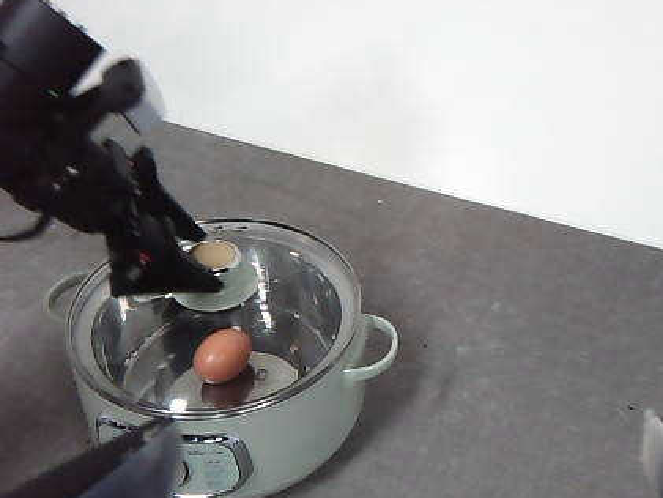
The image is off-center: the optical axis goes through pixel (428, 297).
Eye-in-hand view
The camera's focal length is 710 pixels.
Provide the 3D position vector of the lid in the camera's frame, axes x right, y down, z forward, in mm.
(-265, 44, 644)
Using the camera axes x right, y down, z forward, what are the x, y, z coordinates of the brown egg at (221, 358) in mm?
(-182, 54, 622)
